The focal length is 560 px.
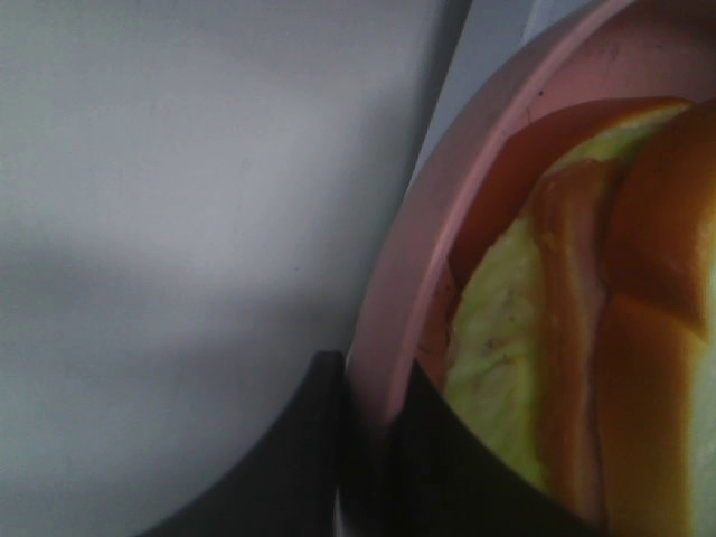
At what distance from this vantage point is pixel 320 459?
0.077 m

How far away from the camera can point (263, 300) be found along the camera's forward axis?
0.609 ft

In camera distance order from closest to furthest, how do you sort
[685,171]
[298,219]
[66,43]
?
[685,171] → [66,43] → [298,219]

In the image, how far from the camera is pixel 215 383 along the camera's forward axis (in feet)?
0.595

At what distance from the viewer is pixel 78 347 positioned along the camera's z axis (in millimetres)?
157

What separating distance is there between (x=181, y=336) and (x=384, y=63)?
0.373 ft

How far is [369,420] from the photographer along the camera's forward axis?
93 mm

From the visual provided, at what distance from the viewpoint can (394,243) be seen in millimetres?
102

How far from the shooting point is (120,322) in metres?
0.162

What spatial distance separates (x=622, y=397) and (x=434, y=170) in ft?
0.203

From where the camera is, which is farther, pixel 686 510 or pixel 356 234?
pixel 356 234

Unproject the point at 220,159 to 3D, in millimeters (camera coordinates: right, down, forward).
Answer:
(-41, -26, 169)

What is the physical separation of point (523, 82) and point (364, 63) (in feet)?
0.343

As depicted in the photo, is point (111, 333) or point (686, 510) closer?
point (686, 510)

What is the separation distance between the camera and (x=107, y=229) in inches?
6.11

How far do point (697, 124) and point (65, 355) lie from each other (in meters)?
0.165

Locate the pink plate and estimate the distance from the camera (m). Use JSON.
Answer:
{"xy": [413, 257], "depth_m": 0.094}

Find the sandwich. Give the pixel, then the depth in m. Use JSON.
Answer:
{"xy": [571, 336], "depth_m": 0.117}

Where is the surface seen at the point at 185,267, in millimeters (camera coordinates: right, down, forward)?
(-52, 6, 169)
